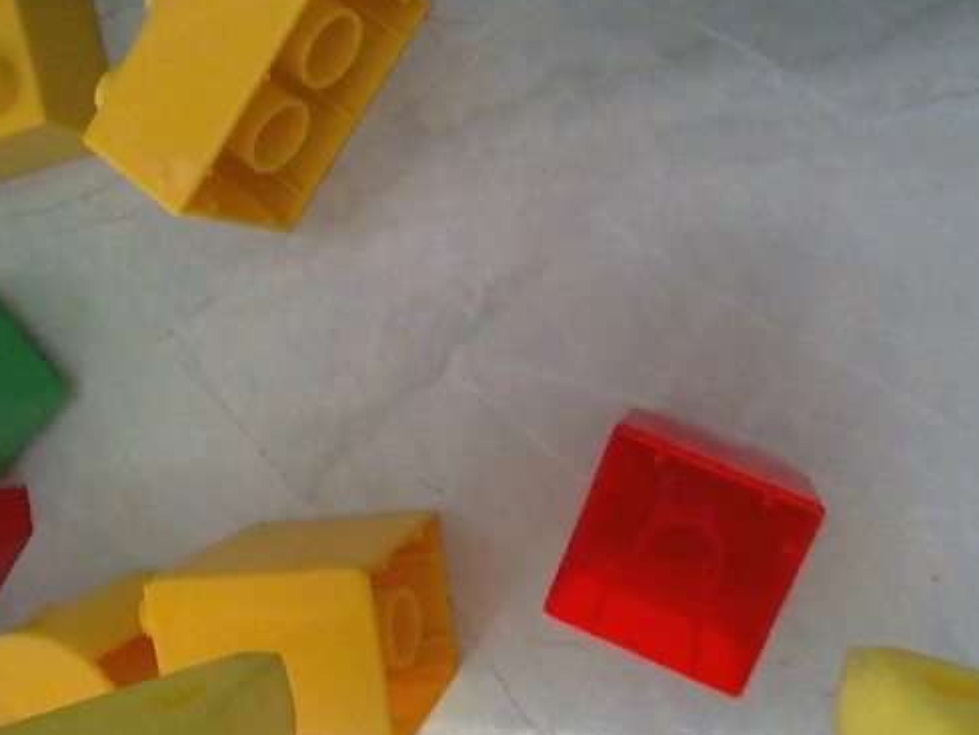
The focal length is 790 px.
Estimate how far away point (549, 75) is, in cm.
13.1
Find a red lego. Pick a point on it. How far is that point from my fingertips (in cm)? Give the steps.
Where the fingertips would meet: at (561, 692), depth ~ 9.3 cm
Red lego: at (693, 533), depth ~ 11.3 cm
Forward = object depth - fingertip depth = 11.3 - 9.3 = 2.0 cm
Right of the fingertips ~ 1.9 cm
Down from the fingertips ~ -1.5 cm
Straight-line distance = sqrt(forward**2 + right**2 + down**2) = sqrt(2.0**2 + 1.9**2 + (-1.5)**2) = 3.1 cm
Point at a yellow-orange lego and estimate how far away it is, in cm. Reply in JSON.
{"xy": [343, 597], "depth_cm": 11.5}
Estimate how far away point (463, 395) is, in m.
0.141
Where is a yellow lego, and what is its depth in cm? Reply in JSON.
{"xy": [281, 21], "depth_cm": 10.6}
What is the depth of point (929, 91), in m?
0.120
